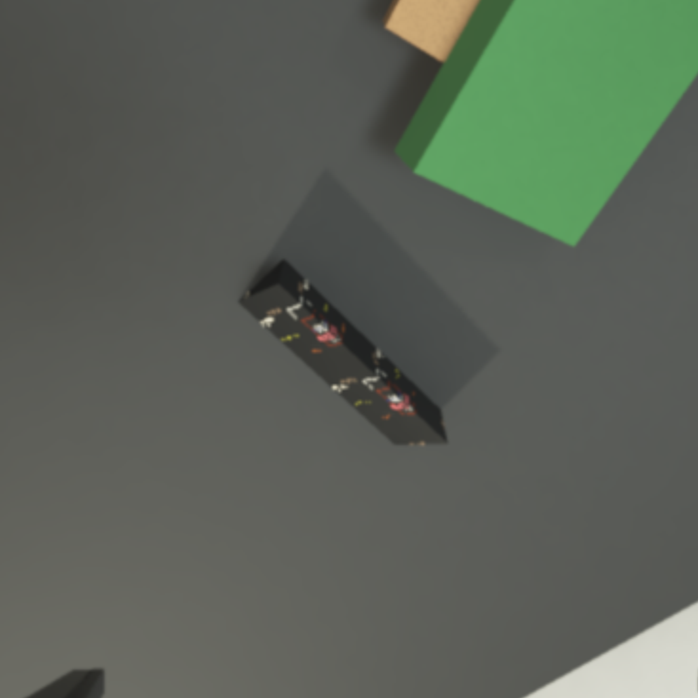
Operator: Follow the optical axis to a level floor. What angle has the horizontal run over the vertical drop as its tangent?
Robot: 26 deg.
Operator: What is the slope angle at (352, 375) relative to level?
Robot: 45 deg.
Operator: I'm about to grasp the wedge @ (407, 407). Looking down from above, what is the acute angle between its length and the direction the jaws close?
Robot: 46 deg.
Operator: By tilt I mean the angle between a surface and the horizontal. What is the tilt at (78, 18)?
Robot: 0 deg.
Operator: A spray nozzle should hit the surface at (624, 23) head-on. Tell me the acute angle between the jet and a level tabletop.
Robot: 69 deg.
